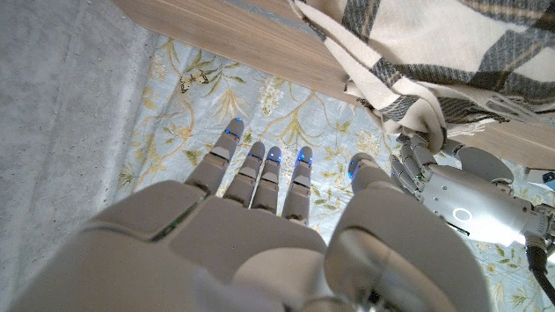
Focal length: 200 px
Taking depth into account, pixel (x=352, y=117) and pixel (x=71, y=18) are 682 mm apart.
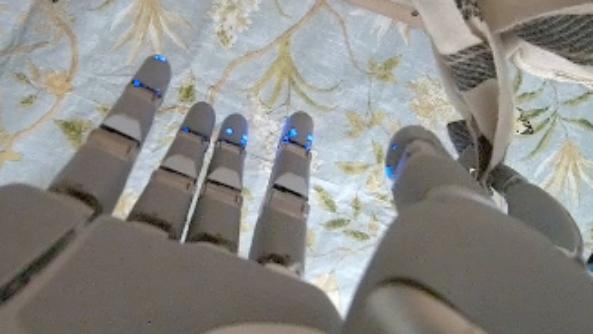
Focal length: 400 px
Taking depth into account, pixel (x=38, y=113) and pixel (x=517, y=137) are 728 mm apart.
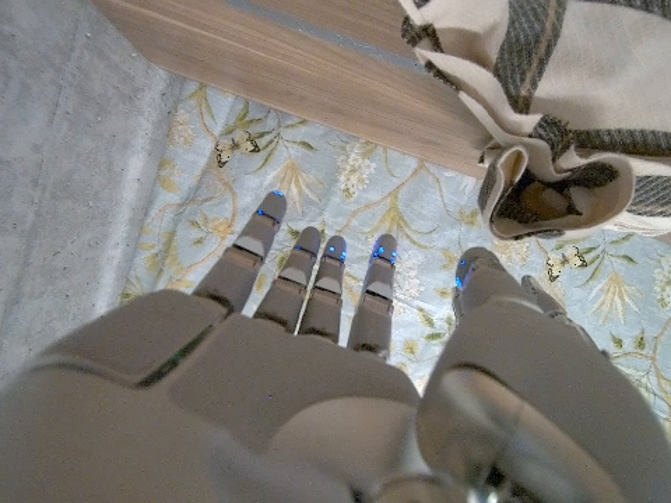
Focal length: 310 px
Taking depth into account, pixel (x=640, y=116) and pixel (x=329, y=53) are 300 mm apart.
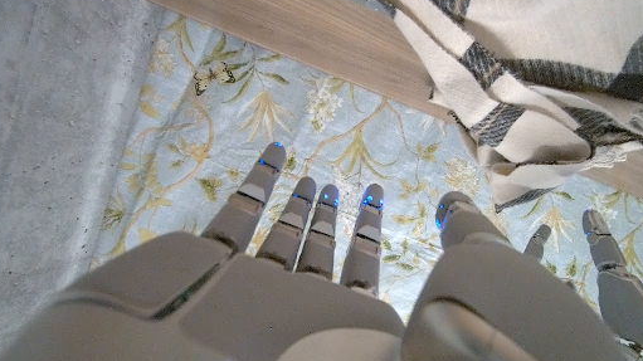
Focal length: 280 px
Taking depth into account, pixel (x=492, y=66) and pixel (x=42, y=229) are 716 mm apart.
